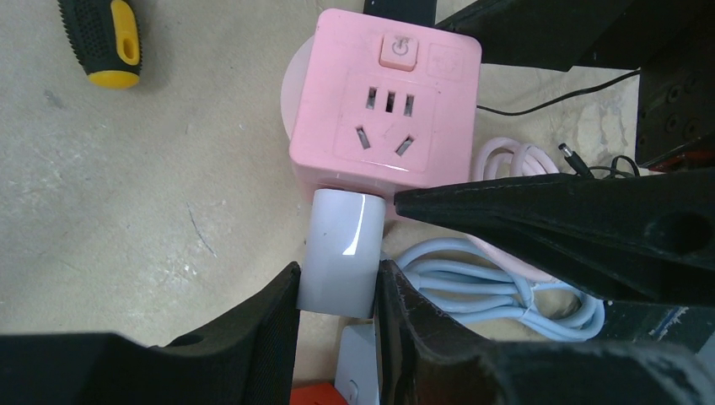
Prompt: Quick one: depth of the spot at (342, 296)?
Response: Maybe 11.9 centimetres.

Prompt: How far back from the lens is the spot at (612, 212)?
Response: The depth is 7.5 centimetres.

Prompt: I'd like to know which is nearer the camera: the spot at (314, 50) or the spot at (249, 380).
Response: That's the spot at (249, 380).

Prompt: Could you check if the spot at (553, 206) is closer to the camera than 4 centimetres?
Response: no

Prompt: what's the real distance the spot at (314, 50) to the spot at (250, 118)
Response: Somewhere around 10.0 centimetres.

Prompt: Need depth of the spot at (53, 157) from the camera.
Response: It's roughly 18.6 centimetres from the lens.

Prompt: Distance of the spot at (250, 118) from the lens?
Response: Roughly 20.9 centimetres.

